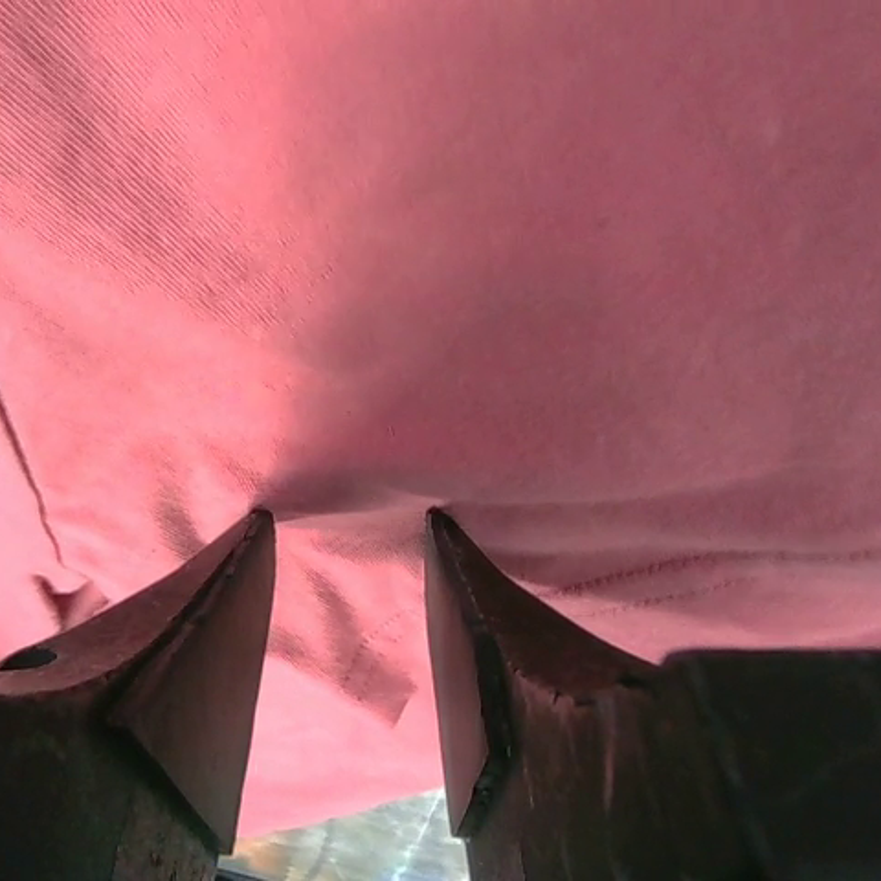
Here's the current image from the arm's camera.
Operator: By how much, and which way, is the cloth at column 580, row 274 off to the side of the gripper? Tell me briefly.
Robot: Just about 3.5 centimetres to the right.
Operator: Depth of the cloth from the viewer? Tell me briefly.
Robot: 10.2 centimetres.
